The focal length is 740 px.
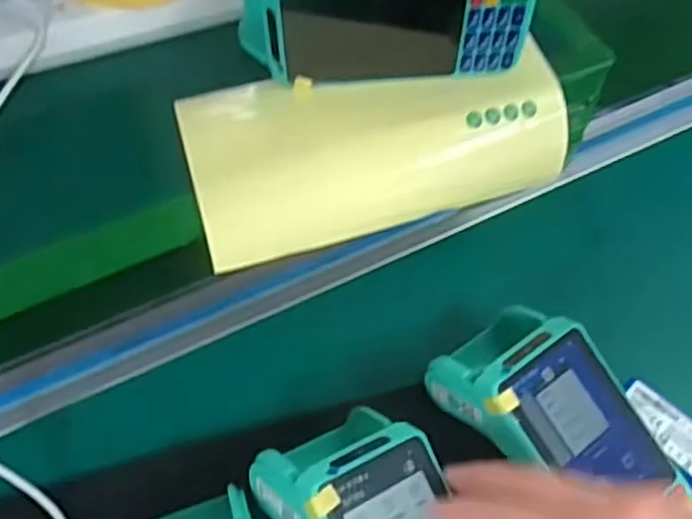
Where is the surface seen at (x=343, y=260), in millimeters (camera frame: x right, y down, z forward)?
(-2, 1, 520)

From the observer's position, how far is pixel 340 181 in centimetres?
43.5

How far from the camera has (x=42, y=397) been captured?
1.504 feet

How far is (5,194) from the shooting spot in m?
0.438

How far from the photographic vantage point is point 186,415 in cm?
49.1

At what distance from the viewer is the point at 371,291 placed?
1.707 ft

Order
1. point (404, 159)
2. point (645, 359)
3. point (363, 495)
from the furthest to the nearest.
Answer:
point (645, 359) → point (404, 159) → point (363, 495)

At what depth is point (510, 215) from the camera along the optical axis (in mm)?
525

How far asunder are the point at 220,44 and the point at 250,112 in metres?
0.109

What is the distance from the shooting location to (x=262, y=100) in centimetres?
43.8

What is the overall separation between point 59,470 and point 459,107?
12.85 inches

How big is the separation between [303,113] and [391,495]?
0.728 ft

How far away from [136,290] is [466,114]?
0.245m

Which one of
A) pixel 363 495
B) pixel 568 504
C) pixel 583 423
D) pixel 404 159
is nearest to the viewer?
pixel 568 504

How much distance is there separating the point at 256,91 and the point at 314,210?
78 millimetres

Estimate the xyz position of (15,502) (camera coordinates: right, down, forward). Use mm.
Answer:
(-185, 136, 414)

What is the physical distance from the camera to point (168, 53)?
503 mm

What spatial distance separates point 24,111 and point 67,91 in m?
0.031

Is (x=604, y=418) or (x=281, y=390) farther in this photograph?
(x=281, y=390)

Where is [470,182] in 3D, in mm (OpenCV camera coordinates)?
(75, -46, 440)

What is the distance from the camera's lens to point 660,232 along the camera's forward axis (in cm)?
68.5

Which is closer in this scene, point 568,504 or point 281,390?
point 568,504

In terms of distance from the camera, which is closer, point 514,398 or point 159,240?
point 514,398
